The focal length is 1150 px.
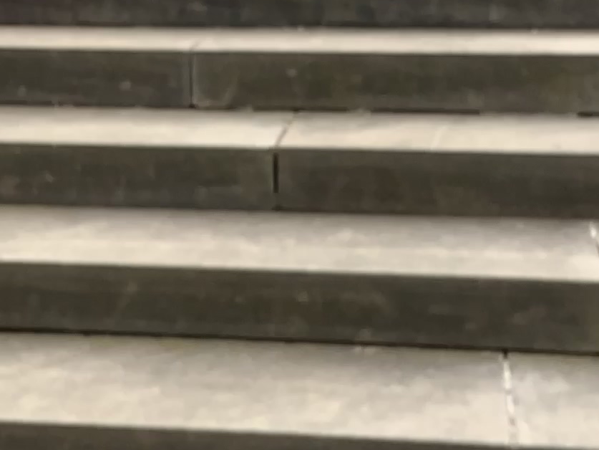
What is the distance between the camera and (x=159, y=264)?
2.22m

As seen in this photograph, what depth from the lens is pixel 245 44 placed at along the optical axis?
2.75 metres

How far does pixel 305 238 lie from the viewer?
232 centimetres

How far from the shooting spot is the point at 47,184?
253 cm

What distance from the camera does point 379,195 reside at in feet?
8.09

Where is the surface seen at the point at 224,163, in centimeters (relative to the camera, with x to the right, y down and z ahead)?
(-16, -14, 250)

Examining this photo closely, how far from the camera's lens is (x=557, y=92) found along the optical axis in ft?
8.31

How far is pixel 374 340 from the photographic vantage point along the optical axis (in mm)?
2093

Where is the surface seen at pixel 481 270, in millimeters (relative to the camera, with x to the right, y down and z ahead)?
(337, 83, 2132)

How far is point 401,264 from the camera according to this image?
2.18 m

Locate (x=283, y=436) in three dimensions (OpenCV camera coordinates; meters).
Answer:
(-0.03, 0.35, 1.92)

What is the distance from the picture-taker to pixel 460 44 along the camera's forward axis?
2.66m
